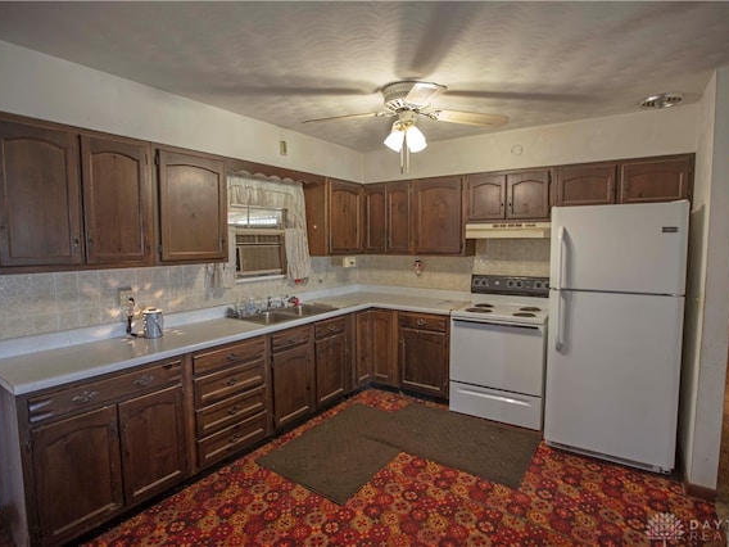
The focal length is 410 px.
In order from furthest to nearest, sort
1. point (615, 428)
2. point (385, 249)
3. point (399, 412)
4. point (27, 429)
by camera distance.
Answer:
point (385, 249) → point (399, 412) → point (615, 428) → point (27, 429)

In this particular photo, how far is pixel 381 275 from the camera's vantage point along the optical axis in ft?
15.4

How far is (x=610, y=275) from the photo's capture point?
2.65 m

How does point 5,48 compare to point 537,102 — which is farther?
point 537,102

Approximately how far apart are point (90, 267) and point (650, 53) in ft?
10.6

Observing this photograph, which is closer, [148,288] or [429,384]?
[148,288]

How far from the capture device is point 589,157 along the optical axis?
323 centimetres

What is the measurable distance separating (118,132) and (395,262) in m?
2.87

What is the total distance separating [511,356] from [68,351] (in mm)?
3012

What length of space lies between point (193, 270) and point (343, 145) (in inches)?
78.0

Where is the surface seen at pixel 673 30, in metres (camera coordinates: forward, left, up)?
(1.82, -1.42, 1.11)

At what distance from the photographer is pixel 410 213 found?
13.5 feet

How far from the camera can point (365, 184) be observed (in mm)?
4455

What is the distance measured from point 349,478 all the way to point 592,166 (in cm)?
296

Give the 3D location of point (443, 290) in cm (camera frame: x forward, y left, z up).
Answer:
(425, -83, -18)

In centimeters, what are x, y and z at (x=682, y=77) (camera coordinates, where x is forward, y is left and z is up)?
(234, -188, 116)

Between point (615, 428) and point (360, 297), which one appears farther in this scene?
point (360, 297)

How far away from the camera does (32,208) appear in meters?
2.13

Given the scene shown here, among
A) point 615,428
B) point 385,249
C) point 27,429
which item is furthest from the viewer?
point 385,249

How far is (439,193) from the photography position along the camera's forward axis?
12.9ft

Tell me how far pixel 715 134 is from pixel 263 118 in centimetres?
300

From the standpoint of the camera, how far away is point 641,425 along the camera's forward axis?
8.62ft

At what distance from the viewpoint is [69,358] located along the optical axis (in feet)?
7.34
